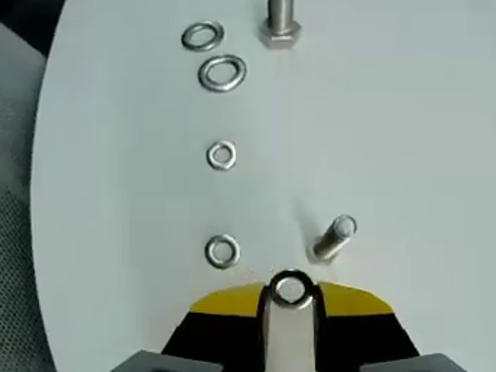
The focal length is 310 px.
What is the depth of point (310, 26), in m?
0.248
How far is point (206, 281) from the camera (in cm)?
15.3
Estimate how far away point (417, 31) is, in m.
0.254
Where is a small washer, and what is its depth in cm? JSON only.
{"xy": [208, 84], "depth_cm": 21.4}
